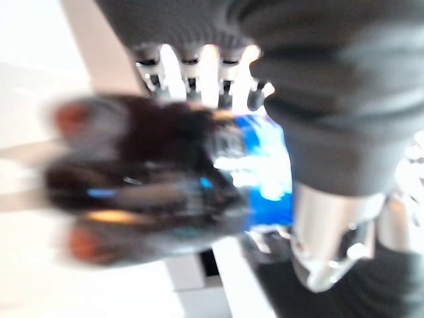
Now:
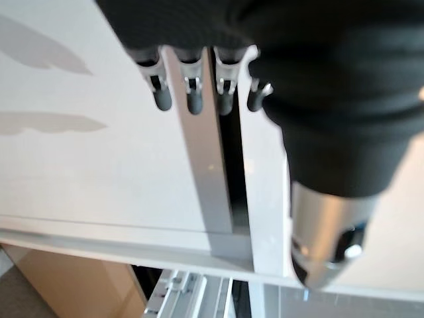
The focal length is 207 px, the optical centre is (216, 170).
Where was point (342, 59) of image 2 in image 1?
on the gripper
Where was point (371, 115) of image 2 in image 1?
on the gripper
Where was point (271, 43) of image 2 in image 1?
on the gripper
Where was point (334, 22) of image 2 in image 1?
on the gripper
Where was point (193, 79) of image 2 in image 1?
on the gripper
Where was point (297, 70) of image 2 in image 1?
on the gripper
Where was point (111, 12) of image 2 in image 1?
on the gripper
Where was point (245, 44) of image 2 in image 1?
on the gripper
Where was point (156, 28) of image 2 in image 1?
on the gripper
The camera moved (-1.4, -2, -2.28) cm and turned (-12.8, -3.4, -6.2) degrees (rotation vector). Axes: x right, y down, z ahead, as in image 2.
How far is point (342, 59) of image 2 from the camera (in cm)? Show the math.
Match in image 1: it moves with the camera, so can't triangulate
Depth by eye ≈ 4.5 cm
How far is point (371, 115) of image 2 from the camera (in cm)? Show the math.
Match in image 1: it moves with the camera, so can't triangulate
Depth by eye ≈ 4.9 cm
